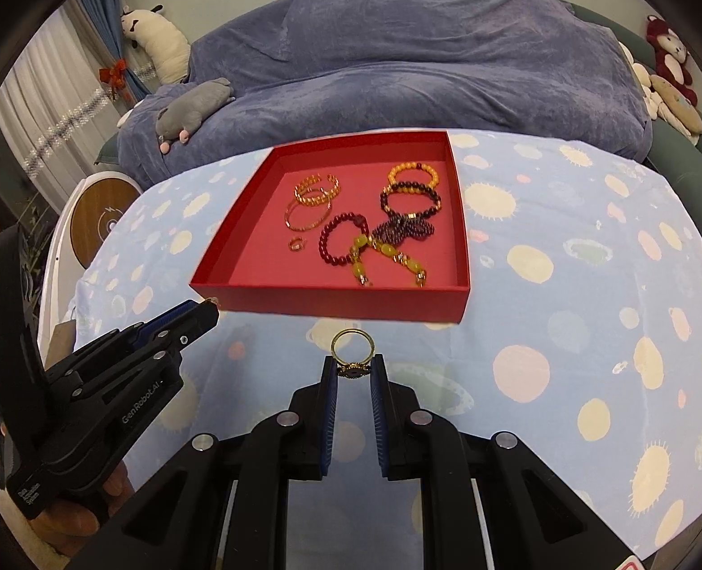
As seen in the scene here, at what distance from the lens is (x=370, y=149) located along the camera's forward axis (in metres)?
0.341

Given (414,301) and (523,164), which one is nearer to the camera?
(414,301)

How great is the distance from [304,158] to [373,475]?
0.386 metres

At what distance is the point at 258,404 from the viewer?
20.6 centimetres

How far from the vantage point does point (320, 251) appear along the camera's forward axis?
0.915 feet

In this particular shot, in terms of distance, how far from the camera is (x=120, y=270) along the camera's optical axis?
1.280 feet

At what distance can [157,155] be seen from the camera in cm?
91.9

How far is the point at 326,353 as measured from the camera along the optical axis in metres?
0.219

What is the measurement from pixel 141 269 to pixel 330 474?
421 mm

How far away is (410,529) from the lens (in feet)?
0.421

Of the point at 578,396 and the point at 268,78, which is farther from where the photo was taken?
the point at 268,78

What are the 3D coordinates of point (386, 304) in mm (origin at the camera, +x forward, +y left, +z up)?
(201, -25, -14)

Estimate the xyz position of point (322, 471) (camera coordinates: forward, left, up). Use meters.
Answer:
(0.065, 0.008, -0.052)

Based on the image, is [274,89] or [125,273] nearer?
[125,273]

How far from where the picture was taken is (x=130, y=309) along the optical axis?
1.040 ft

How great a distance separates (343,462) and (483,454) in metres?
0.135

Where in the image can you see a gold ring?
(352, 350)

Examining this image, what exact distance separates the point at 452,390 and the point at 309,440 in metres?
0.140
